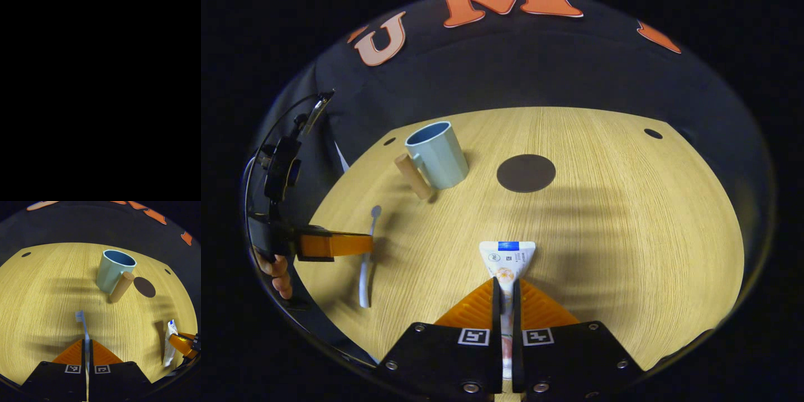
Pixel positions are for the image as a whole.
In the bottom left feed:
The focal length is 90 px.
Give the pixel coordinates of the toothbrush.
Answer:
[81,319]

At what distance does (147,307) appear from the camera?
25.0 cm

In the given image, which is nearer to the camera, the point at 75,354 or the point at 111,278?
the point at 75,354

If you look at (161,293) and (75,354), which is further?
(161,293)

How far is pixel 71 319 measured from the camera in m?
0.183

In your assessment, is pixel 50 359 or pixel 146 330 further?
pixel 146 330

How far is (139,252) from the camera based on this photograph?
0.479 m

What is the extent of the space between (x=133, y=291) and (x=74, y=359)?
0.260 metres

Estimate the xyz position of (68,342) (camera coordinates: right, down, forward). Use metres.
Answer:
(-0.062, 0.094, 0.154)

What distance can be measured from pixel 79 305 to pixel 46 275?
16.9cm

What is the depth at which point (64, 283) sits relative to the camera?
239 mm

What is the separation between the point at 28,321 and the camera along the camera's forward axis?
6.00 inches

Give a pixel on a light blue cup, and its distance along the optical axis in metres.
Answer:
(113,271), 0.178 metres

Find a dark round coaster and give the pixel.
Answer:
(144,287)

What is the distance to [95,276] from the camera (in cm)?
27.5

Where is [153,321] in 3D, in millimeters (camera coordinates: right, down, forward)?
(159, 63, 227)

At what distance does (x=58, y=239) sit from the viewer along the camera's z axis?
1.237 feet

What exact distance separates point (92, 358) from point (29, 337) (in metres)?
0.152

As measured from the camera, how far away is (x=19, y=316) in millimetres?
151

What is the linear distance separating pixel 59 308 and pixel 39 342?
0.105 m
